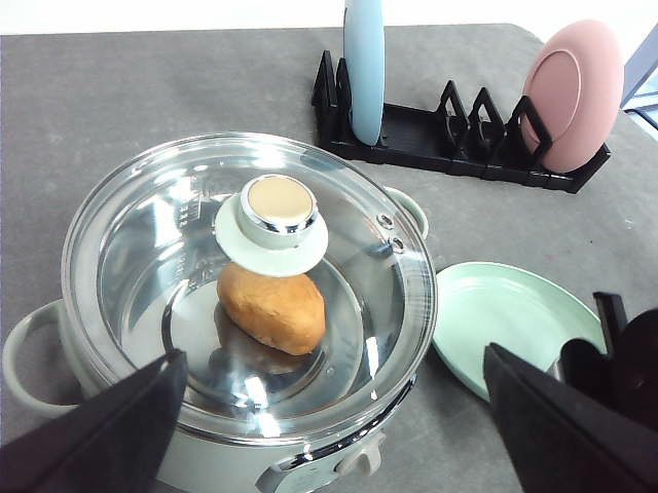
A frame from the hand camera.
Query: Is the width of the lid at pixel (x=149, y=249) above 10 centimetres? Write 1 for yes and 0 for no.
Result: 1
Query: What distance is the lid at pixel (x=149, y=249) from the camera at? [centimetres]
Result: Approximately 35.6 centimetres.
